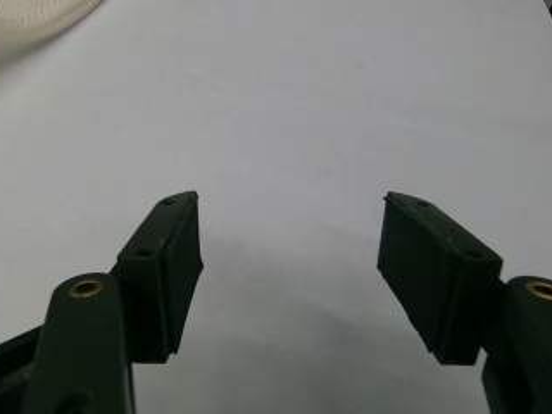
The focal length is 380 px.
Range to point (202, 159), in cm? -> 17.1 cm
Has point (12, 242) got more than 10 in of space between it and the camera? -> No
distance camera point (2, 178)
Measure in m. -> 0.162 m
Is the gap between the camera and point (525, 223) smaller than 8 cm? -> No
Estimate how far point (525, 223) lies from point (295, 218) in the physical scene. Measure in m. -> 0.090 m
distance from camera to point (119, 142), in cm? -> 17.8 cm
